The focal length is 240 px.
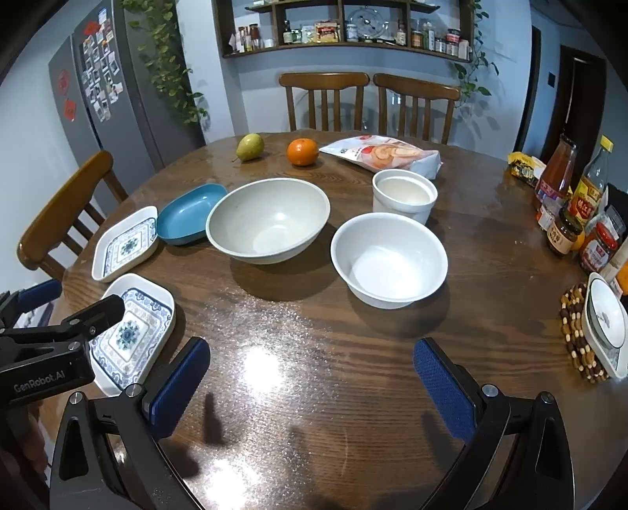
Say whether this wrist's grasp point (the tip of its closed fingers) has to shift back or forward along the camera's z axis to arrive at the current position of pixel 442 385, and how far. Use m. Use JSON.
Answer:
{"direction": "back", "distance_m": 0.050}

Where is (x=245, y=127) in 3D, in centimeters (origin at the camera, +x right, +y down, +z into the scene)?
(-41.9, -89.3, 130.7)

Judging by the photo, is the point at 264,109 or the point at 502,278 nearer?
the point at 502,278

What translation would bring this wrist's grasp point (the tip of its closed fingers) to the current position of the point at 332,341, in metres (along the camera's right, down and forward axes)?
(0.018, 0.031, 0.088)

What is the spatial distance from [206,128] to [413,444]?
1.62m

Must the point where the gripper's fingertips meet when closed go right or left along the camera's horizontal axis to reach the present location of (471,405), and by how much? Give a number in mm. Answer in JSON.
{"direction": "right", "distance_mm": 52}

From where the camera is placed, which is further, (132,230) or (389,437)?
(132,230)

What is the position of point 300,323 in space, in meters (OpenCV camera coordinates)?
(-0.011, 0.053, 0.231)

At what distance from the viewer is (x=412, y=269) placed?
25.3 centimetres

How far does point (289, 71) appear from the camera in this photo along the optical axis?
101.5 cm

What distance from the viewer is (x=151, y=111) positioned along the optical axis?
2.685ft

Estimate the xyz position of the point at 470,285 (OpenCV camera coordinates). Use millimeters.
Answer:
(188, 20, 243)

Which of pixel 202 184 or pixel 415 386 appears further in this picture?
pixel 202 184

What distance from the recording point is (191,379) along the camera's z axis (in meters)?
0.09

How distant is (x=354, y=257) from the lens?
0.27 metres

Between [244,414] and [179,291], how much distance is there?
16.8 cm

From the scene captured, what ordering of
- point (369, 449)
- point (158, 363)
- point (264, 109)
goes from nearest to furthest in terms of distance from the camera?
1. point (369, 449)
2. point (158, 363)
3. point (264, 109)

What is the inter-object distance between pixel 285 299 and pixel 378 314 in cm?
9.6

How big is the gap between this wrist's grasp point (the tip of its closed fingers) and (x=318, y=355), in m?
0.09

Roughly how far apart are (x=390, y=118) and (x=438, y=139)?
1.060 feet

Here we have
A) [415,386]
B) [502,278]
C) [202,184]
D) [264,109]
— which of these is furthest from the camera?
[264,109]

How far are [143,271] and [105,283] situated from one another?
87 millimetres

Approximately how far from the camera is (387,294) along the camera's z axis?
9.55 inches

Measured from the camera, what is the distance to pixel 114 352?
0.680 ft

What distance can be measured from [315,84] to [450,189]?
93.8cm

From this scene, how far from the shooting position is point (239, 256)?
0.715 ft

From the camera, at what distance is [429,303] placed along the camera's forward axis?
0.765 ft
